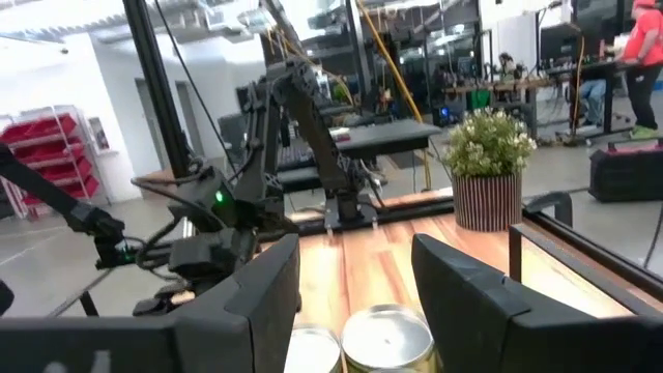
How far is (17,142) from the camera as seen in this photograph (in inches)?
186.46

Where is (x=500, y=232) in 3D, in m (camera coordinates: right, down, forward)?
(0.339, 0.086, 0.661)

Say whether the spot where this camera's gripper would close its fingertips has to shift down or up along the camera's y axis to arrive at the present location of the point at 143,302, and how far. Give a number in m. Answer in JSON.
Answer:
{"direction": "down", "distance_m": 0.109}

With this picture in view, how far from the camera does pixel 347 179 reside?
2.530 feet

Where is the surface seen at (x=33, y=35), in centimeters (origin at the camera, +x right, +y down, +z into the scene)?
(-399.3, -207.4, 450.2)

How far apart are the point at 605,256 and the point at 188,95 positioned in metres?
5.395

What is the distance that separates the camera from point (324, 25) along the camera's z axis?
185.87 inches

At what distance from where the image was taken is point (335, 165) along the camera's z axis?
2.413 feet

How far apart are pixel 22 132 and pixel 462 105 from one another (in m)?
6.334

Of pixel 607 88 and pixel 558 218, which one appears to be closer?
pixel 558 218

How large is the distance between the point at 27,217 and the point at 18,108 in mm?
1654

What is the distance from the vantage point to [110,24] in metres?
4.412

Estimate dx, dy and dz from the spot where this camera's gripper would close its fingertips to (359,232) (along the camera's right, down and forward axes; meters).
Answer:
(0.060, 0.082, 0.670)

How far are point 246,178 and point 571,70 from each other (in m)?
4.526

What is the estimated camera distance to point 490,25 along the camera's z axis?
15.012ft

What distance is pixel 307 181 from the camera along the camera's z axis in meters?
1.132

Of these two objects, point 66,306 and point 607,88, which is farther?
point 607,88

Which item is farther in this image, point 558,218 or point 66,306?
point 66,306

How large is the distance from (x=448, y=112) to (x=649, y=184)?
109.56 inches

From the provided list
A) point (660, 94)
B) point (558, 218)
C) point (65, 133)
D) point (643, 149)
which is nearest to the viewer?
point (558, 218)

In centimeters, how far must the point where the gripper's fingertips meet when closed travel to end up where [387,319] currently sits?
17.7

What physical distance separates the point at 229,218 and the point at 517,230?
31.2 centimetres

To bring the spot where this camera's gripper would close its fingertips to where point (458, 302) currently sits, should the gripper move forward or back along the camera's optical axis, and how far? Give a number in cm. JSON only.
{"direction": "back", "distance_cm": 3.3}

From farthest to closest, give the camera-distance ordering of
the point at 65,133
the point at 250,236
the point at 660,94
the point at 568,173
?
the point at 65,133
the point at 660,94
the point at 568,173
the point at 250,236

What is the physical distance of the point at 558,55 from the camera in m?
3.858

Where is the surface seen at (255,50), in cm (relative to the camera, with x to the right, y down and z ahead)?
(-109.8, -206.2, 496.7)

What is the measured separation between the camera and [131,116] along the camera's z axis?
16.813 feet
